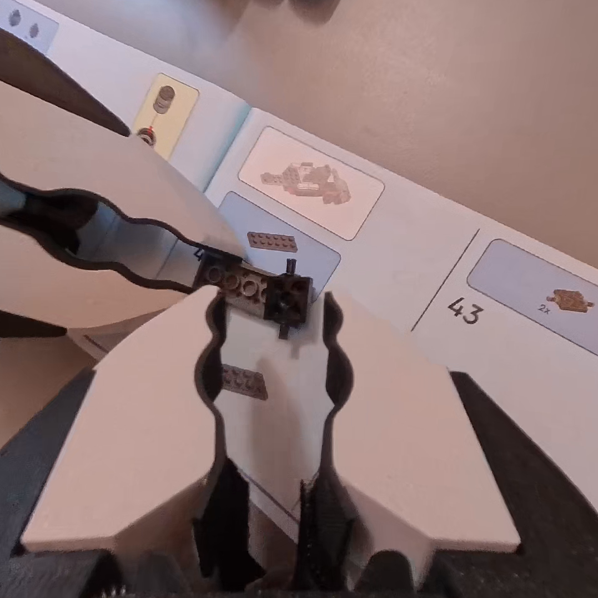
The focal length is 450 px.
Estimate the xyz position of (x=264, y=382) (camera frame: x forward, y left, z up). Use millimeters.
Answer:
(165, 14, -32)

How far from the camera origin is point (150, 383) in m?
0.088

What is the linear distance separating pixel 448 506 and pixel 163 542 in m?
0.043

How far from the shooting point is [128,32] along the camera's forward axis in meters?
0.217

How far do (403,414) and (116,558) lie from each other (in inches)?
2.09

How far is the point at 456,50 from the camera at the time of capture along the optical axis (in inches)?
6.20

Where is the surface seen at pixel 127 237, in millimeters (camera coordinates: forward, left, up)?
(199, 77, 26)

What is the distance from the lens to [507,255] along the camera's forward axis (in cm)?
14.2

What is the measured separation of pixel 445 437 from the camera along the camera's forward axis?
0.079m

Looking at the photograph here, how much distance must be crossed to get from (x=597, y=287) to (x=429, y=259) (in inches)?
1.86

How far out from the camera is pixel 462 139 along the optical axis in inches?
6.00

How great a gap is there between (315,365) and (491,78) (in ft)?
0.363

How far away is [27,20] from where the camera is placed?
0.247 metres

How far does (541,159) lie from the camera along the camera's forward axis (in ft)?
0.469

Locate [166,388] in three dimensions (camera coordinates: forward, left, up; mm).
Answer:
(87, 27, -18)

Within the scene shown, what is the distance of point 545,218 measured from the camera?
0.459ft

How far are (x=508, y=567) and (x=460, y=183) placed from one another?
0.119 meters

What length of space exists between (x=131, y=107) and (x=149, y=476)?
0.189 m
